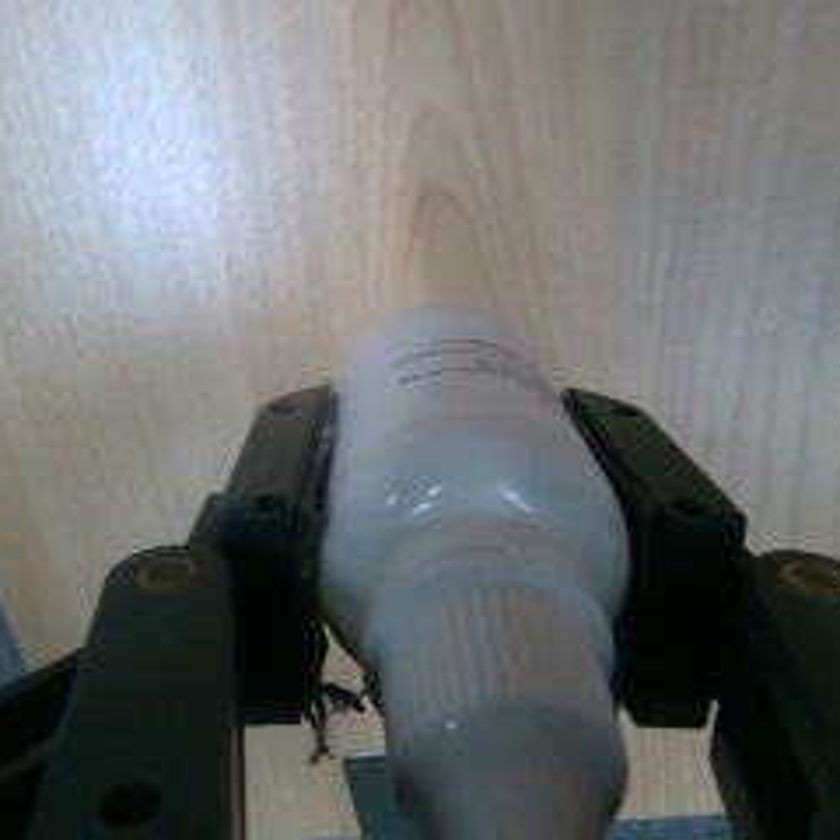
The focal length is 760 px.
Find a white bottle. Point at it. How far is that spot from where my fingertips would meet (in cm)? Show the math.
Where the fingertips would meet: at (429, 463), depth: about 11.2 cm
White bottle: at (477, 537), depth: about 7.1 cm
Forward = object depth - fingertip depth = 7.1 - 11.2 = -4.1 cm
Right of the fingertips: about 0.1 cm
Down from the fingertips: about 0.4 cm
Straight-line distance = sqrt(forward^2 + right^2 + down^2) = sqrt((-4.1)^2 + 0.1^2 + 0.4^2) = 4.1 cm
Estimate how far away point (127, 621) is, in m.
0.065
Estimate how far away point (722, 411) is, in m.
0.176
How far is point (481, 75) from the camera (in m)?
0.146
